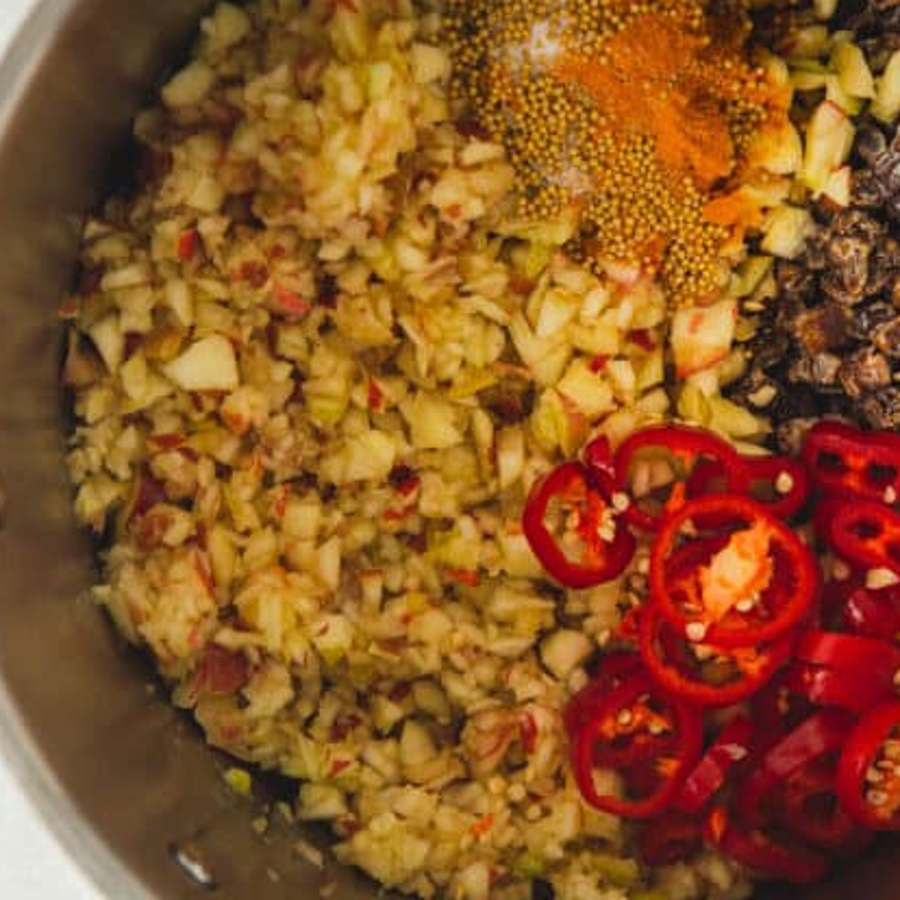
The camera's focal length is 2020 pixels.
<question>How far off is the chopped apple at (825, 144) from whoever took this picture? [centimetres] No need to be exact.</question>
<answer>40 cm</answer>
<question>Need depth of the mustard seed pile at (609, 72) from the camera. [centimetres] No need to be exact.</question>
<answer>39 cm</answer>
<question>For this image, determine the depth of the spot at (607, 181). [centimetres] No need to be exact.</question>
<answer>40 cm</answer>
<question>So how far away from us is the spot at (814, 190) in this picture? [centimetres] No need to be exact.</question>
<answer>41 cm</answer>
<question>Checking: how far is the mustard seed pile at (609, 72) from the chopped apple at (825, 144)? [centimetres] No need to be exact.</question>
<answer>5 cm</answer>
